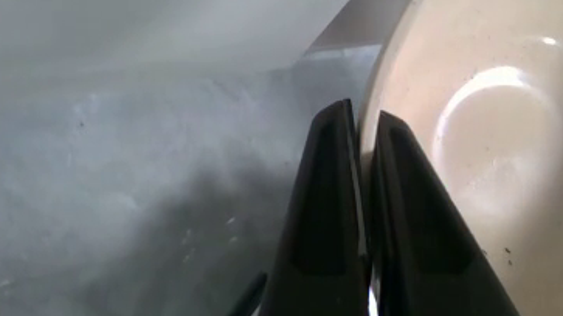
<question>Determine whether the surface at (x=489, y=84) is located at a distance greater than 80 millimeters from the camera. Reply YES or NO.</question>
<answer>YES</answer>
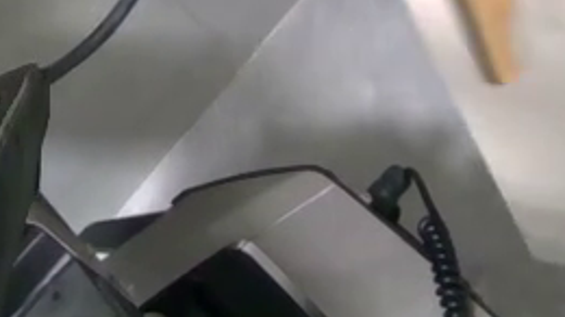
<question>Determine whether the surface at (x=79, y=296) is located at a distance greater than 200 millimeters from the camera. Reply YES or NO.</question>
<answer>YES</answer>
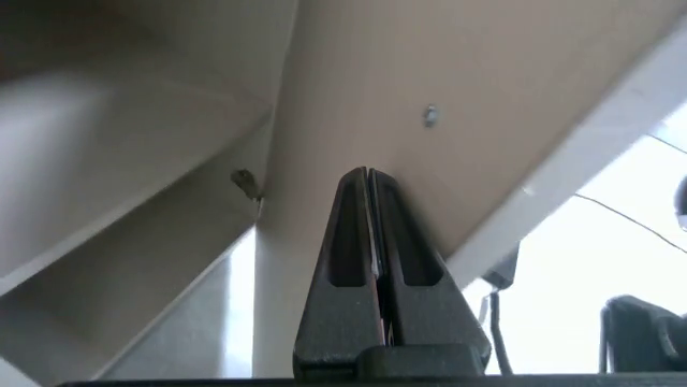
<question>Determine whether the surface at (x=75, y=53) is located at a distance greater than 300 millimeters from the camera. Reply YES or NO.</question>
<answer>YES</answer>
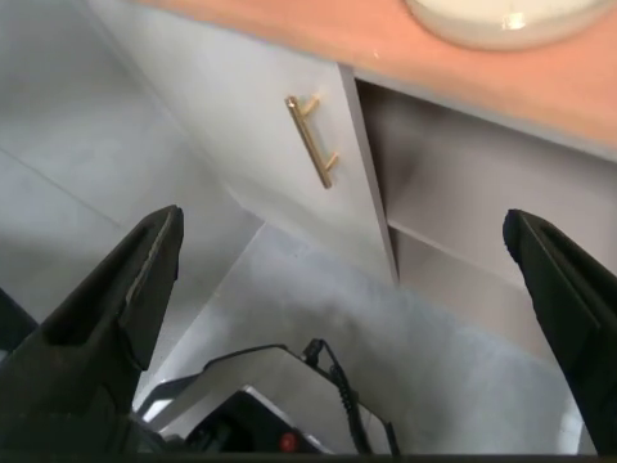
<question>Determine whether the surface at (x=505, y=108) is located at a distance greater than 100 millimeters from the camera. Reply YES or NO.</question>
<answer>YES</answer>
